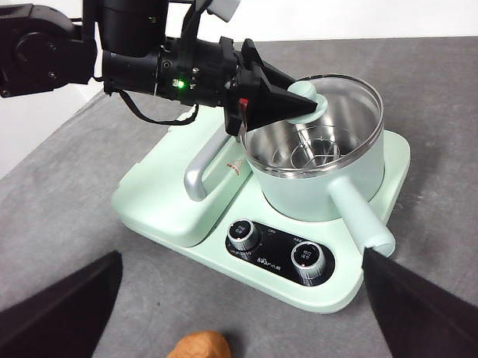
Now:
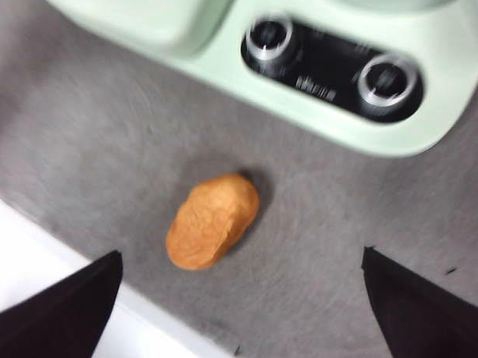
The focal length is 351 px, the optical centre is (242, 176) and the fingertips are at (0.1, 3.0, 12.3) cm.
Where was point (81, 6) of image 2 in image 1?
[133, 214]
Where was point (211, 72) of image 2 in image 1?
[207, 256]
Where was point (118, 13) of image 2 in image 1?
[156, 219]
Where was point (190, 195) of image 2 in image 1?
[177, 344]
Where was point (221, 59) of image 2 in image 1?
[214, 248]
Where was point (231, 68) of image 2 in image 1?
[219, 253]
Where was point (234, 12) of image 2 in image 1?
[224, 220]
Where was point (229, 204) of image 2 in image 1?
[205, 349]
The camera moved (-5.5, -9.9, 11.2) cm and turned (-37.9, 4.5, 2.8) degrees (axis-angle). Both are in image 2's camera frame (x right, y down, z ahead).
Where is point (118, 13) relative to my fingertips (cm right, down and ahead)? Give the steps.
Match in image 1: (156, 219)
Lens distortion: small
Corrected for the turn = (156, 219) rotated by (37.9, -4.5, -2.8) degrees = (105, -30)
Parallax in y = -30 − 13 = -43 px
Pixels from centre = -30 − 176 = -206 px
Depth = (focal length × move down − pixels from centre × move ahead) / parallax = (351 × (-9.9) − (-206) × 11.2) / (-43) = (-3474.9 − (-2307.2)) / (-43) = -1167.7 / (-43) = 27.2 cm
Right of the camera = (x − centre x) × depth / focal length = (118 − 242) × 27.2 / 351 = -9.6 cm
Down from the camera = (y − centre y) × depth / focal length = (13 − 176) × 27.2 / 351 = -12.6 cm
Offset = (right, down, depth) − fingertips = (-9.6, -12.6, 27.2) − (0.1, 3.0, 12.3) = (-9.7, -15.6, 14.9) cm
Between the fingers? no
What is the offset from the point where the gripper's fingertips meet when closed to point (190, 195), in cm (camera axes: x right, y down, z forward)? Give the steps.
Match in image 1: (177, 344)
Lens distortion: small
Corrected for the turn = (177, 344) rotated by (37.9, -4.5, -2.8) degrees = (156, 103)
Parallax in y = 103 − 195 = -92 px
Pixels from centre = 103 − 176 = -73 px
Depth = (focal length × move down − pixels from centre × move ahead) / parallax = (351 × (-9.9) − (-73) × 11.2) / (-92) = (-3474.9 − (-817.6)) / (-92) = -2657.3 / (-92) = 28.9 cm
Right of the camera = (x − centre x) × depth / focal length = (190 − 242) × 28.9 / 351 = -4.3 cm
Down from the camera = (y − centre y) × depth / focal length = (195 − 176) × 28.9 / 351 = 1.6 cm
Offset = (right, down, depth) − fingertips = (-4.3, 1.6, 28.9) − (0.1, 3.0, 12.3) = (-4.4, -1.4, 16.6) cm
Between the fingers? no
